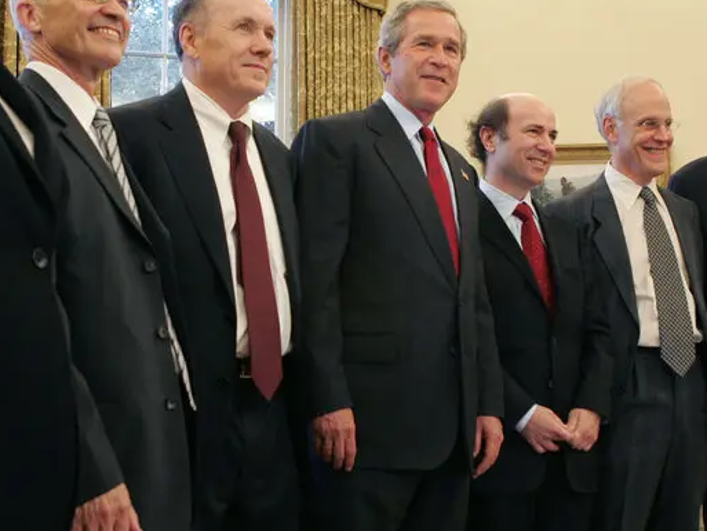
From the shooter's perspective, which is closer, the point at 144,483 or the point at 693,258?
the point at 144,483

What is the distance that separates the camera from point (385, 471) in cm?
243

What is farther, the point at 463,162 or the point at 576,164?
the point at 576,164

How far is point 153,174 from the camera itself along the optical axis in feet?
7.09

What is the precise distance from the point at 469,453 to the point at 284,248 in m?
0.61

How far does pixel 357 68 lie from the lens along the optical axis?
6505mm

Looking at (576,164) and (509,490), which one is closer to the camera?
(509,490)

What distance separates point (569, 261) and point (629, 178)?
0.35 metres

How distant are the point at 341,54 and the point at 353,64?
0.09 meters

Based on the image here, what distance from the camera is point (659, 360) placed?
300 centimetres

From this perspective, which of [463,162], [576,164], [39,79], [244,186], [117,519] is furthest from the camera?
[576,164]

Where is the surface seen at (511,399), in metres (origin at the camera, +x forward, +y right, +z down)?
(2.85, 0.38, 0.32)

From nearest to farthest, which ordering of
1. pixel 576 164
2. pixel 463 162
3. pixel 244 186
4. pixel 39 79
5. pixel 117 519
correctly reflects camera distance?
pixel 117 519, pixel 39 79, pixel 244 186, pixel 463 162, pixel 576 164

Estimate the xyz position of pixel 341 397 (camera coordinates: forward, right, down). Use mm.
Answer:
(2332, -24, 259)

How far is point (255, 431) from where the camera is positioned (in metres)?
2.15

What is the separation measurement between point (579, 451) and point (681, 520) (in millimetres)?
335

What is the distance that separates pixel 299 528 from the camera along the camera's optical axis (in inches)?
95.4

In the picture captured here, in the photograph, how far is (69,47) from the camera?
78.5 inches

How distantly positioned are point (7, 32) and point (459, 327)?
13.4 feet

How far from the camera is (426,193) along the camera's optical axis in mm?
2609

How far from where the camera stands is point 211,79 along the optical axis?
2.37 m

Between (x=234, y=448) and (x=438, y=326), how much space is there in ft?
1.96

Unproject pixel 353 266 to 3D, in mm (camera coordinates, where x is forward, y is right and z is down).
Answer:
(2529, 0, 3)
